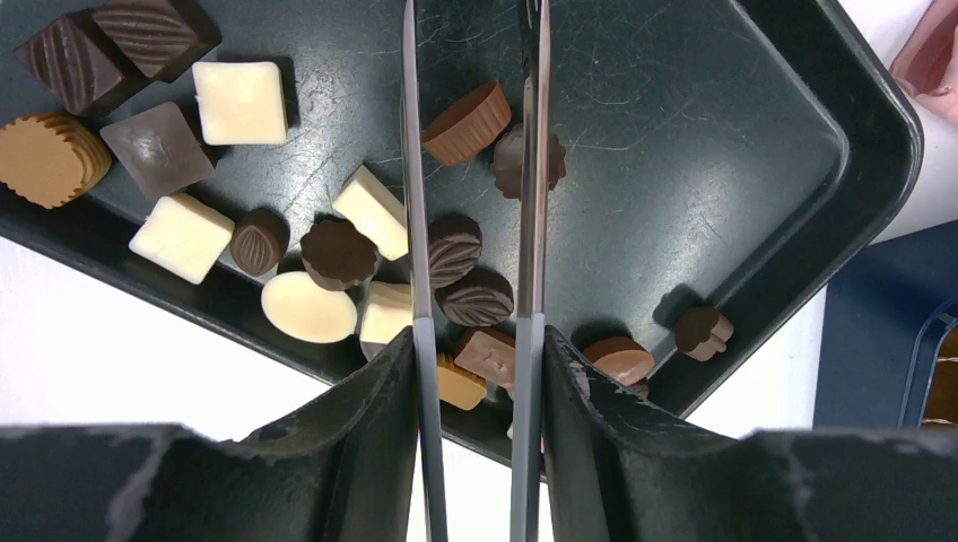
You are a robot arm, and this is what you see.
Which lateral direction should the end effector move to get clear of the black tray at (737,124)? Left.
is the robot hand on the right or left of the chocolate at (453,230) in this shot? Right.
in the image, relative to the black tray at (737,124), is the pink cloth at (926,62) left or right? Right.
